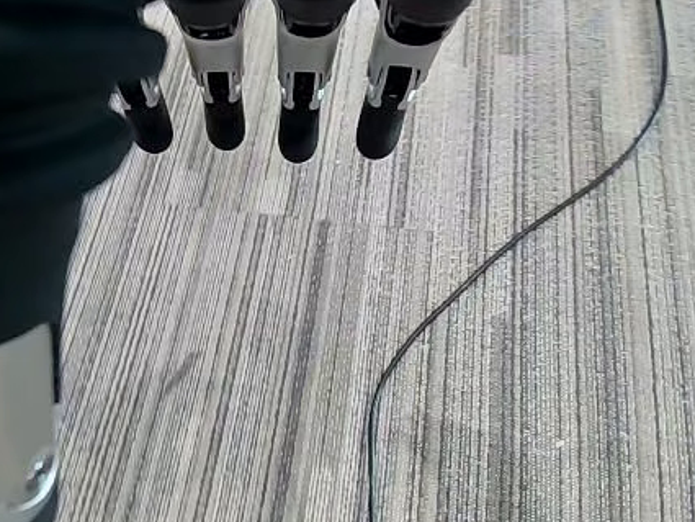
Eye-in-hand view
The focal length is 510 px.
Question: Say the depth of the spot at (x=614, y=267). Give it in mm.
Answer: About 549 millimetres.

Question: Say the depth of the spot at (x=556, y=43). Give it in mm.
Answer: About 657 millimetres.

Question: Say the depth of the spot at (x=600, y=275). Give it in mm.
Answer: About 545 millimetres.

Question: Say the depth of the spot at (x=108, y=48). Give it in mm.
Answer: About 63 millimetres.

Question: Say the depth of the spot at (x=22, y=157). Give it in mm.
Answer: About 56 millimetres.

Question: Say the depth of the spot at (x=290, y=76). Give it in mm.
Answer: About 158 millimetres.

